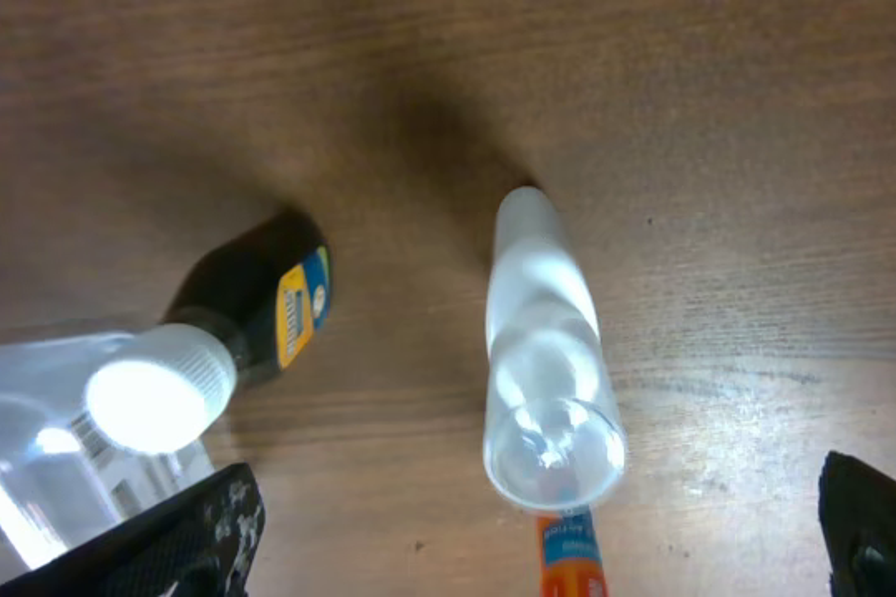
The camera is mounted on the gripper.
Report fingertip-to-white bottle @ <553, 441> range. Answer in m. roughly 0.026 meters
